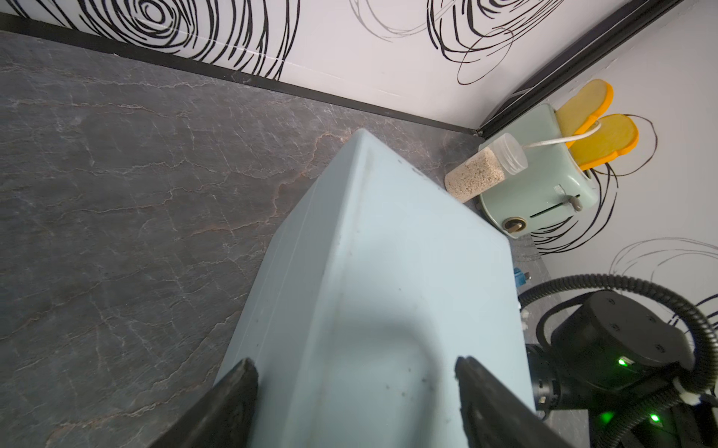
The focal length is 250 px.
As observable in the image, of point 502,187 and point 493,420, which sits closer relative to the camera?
point 493,420

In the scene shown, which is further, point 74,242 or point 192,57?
point 192,57

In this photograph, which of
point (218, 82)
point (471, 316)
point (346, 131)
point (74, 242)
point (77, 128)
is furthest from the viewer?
point (346, 131)

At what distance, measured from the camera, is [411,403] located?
0.09 meters

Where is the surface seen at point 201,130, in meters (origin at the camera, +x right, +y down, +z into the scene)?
(-0.159, -0.092, 0.256)

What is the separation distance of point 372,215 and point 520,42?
640 millimetres

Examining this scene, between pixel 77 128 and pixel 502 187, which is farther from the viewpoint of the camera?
pixel 502 187

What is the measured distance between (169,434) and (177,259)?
0.18 meters

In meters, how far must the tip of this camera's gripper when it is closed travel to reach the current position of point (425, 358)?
0.03

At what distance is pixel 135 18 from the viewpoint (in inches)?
10.10

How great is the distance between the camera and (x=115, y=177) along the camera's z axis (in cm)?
20.2

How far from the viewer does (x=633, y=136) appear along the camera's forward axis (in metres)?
0.43

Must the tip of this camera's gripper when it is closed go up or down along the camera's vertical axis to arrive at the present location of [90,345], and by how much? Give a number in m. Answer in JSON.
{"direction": "down", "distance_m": 0.022}

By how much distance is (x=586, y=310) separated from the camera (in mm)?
211

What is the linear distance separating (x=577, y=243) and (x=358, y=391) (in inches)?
30.02

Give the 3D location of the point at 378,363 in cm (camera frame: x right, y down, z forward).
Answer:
(0.8, 4.4, 8.6)

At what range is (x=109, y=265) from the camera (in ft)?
0.60

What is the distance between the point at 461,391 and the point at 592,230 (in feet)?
2.38

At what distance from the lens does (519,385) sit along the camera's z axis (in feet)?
0.41

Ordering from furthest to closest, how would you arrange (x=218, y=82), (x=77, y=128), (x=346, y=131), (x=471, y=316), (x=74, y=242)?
(x=346, y=131) → (x=218, y=82) → (x=77, y=128) → (x=74, y=242) → (x=471, y=316)

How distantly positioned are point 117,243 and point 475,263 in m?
0.25

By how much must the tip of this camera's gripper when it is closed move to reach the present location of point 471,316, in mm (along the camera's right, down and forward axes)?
(56, -9, 28)

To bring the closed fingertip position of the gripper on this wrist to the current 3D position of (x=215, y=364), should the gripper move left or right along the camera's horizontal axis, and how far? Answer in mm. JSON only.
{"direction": "left", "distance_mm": 110}

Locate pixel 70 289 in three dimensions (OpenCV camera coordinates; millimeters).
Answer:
(-190, 39, 167)

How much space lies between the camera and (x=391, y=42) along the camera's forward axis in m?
0.40

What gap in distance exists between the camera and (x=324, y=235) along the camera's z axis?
0.346ft

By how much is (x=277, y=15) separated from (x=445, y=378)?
0.39 m
